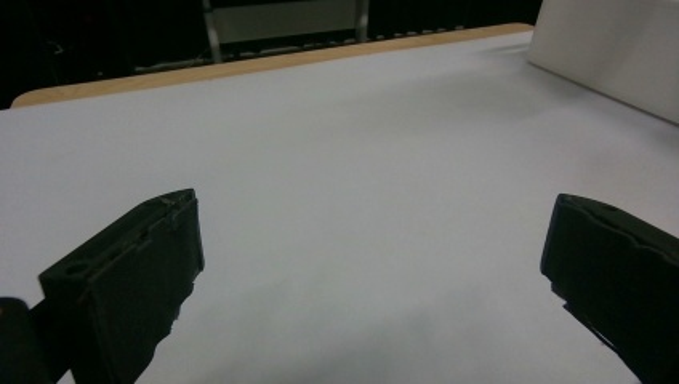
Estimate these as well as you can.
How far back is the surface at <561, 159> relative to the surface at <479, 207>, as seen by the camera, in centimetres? 4.5 cm
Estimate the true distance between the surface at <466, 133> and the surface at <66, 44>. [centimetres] 179.1 cm
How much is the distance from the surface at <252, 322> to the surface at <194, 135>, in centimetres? 18.5 cm
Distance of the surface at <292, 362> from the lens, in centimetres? 15.3 cm
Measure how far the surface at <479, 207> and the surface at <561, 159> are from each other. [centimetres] 10.3 cm
